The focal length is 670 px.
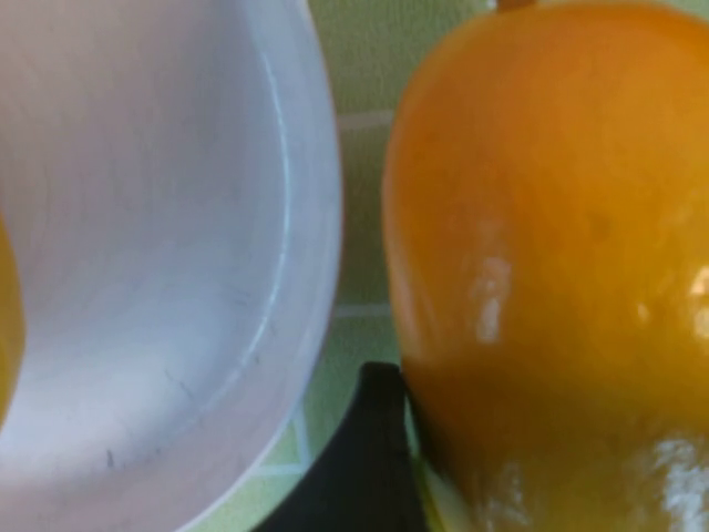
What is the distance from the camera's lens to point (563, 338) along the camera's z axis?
0.255 ft

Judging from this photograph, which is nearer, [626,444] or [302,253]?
[626,444]

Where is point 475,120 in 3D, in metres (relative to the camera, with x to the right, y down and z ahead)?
(0.015, -0.020, 0.082)

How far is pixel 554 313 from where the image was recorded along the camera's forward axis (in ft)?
0.26

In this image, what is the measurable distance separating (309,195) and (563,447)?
0.229 feet

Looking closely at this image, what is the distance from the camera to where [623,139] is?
0.251 feet

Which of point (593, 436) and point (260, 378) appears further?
point (260, 378)

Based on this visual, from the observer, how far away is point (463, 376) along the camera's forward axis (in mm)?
86

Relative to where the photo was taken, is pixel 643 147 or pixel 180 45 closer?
pixel 643 147

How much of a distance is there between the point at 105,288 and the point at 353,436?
0.275 feet

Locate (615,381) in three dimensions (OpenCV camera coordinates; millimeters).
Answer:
(30, 11, 77)

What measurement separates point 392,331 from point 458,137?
0.07m

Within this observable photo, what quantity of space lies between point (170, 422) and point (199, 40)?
0.276ft

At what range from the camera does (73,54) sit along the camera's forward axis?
0.13m

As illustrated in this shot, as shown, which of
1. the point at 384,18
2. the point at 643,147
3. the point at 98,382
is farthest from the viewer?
the point at 98,382

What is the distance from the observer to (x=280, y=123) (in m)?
0.13

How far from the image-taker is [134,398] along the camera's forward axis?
157 millimetres

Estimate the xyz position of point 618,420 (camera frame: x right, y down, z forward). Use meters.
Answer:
(0.031, 0.016, 0.078)

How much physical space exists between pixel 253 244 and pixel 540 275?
0.244 ft

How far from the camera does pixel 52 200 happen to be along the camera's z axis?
0.14 meters

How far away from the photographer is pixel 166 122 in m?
0.13

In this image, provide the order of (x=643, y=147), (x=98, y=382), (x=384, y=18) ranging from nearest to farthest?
(x=643, y=147) < (x=384, y=18) < (x=98, y=382)
